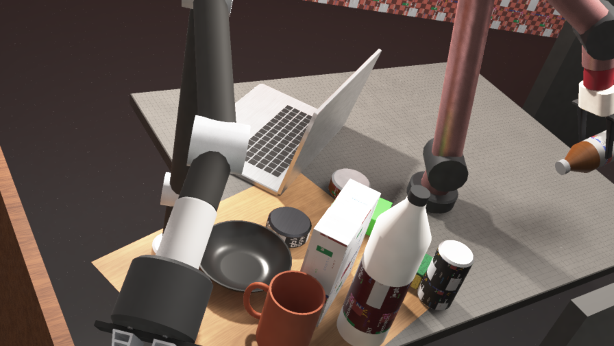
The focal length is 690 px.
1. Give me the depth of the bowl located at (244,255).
~1.24 m
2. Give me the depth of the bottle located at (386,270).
~1.04 m
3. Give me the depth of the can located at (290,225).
~1.29 m
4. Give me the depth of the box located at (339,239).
~1.05 m
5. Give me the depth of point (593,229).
~1.57 m
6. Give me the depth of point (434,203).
~1.46 m
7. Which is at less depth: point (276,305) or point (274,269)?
Point (276,305)
